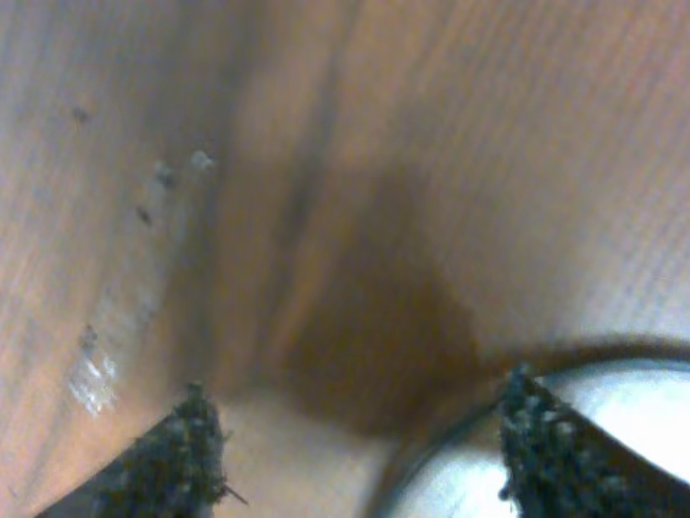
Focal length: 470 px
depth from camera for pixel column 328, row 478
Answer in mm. 120
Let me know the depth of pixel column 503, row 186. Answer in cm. 10.4
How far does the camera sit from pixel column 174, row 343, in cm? 12.7
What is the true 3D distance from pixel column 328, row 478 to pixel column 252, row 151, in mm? 85
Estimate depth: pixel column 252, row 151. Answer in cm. 11.8
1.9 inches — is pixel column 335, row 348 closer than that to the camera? no
